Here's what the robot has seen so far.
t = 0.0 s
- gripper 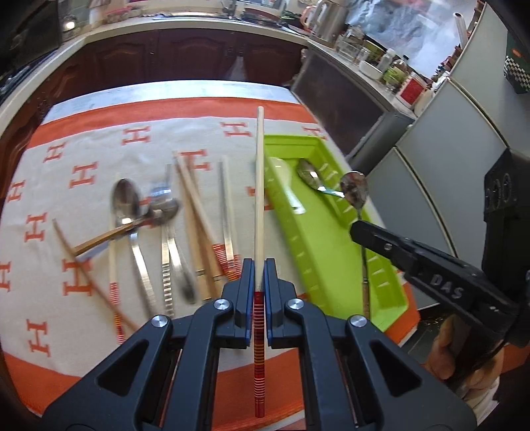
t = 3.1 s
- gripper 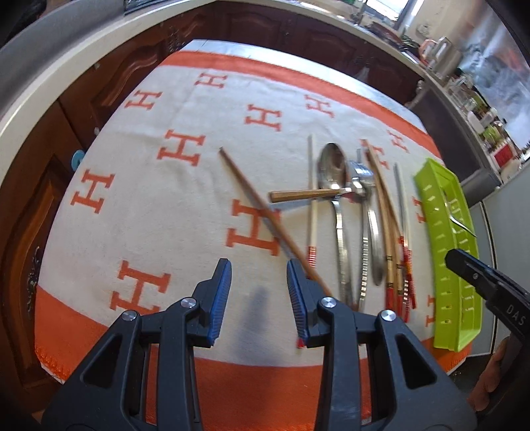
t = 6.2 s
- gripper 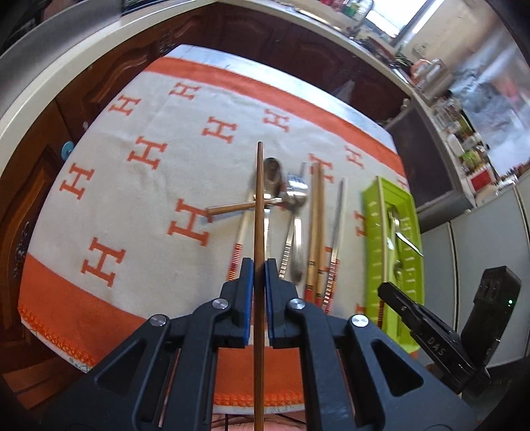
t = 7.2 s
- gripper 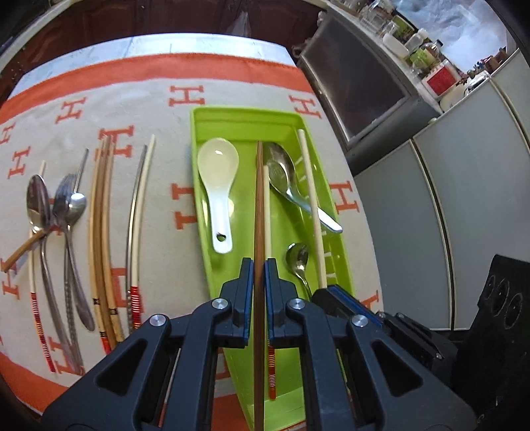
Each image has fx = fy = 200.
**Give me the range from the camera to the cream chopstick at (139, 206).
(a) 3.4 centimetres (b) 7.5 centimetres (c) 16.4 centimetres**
(c)

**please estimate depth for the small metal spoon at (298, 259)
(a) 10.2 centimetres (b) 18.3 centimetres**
(b)

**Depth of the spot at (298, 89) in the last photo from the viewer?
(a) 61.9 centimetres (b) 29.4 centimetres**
(b)

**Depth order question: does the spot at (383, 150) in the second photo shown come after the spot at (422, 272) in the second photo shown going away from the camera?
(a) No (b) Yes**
(b)

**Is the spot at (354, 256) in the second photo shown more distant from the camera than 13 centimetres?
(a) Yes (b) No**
(a)

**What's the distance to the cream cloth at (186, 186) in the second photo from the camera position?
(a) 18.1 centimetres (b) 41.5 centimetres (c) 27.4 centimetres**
(a)

